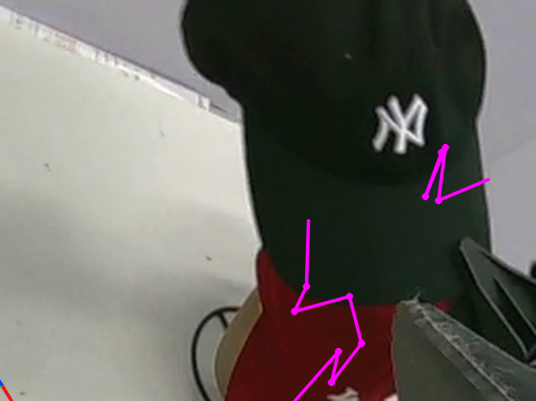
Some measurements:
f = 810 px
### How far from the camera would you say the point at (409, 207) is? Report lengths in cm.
48.6 centimetres.

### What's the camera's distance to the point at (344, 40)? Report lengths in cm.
45.3 centimetres.

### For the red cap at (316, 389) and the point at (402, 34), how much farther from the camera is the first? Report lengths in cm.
25.0 centimetres.

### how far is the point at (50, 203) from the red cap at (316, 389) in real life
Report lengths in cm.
31.8 centimetres.

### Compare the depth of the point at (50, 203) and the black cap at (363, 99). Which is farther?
The point at (50, 203).

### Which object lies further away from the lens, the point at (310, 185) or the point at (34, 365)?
The point at (34, 365).

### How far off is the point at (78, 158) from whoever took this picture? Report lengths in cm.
84.3 centimetres.

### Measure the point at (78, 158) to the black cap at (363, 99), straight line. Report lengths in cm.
46.1 centimetres.

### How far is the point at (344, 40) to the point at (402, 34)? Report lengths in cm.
3.2 centimetres.

